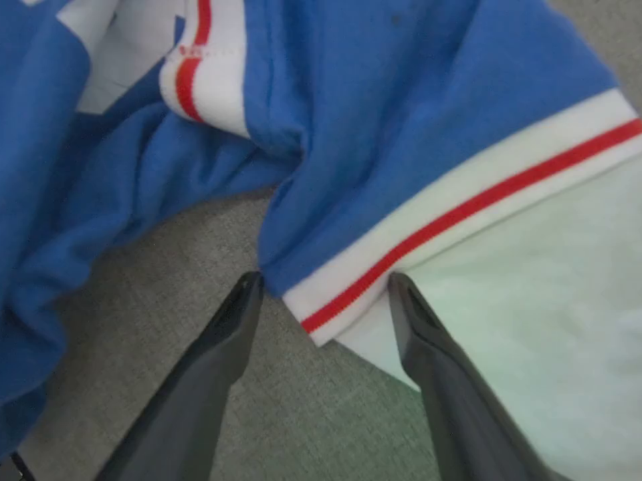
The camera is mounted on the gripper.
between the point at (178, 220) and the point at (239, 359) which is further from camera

the point at (178, 220)

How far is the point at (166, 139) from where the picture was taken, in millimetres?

91 millimetres

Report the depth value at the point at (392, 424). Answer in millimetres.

106 millimetres

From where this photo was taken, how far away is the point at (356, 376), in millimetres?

106 millimetres

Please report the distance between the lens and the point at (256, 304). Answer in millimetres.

94 millimetres

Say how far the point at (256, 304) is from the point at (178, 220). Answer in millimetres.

39 millimetres

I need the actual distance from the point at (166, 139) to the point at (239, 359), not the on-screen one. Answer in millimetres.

62 millimetres

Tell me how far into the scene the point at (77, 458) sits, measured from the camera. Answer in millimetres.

107 millimetres

